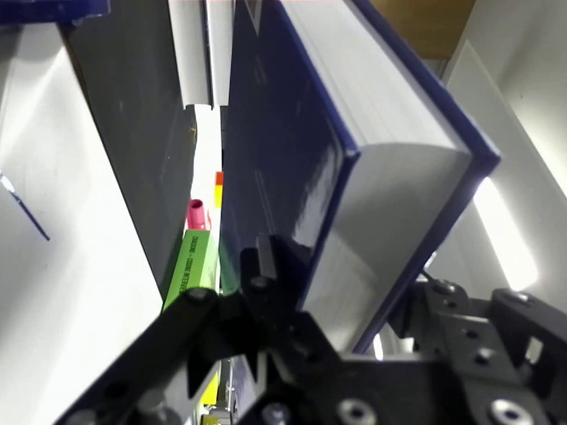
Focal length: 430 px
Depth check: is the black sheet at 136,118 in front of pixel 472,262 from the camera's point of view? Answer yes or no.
Yes.

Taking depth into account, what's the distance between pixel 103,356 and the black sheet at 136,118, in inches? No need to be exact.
9 in.

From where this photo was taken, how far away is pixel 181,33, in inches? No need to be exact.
21 in.

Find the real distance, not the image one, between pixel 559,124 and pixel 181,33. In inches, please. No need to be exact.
106 in.

